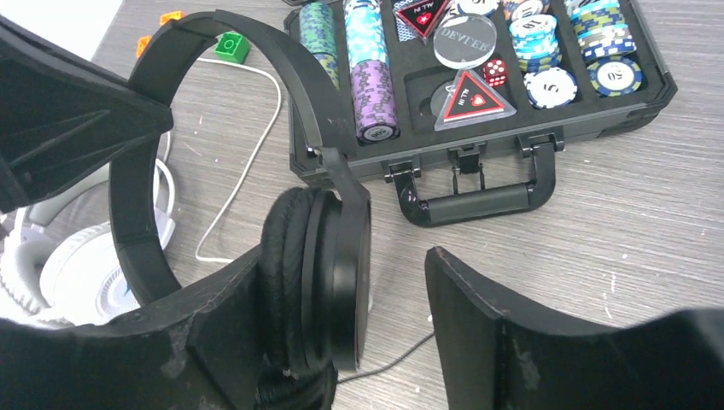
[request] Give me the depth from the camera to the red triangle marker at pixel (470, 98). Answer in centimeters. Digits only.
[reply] 33.5
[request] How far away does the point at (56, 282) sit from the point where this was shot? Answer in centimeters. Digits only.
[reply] 32.6
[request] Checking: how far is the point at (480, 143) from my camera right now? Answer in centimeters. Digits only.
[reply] 31.9
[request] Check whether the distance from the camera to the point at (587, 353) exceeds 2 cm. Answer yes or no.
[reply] yes
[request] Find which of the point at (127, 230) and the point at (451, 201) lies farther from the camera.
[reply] point at (451, 201)
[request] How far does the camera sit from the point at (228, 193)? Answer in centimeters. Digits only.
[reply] 42.8
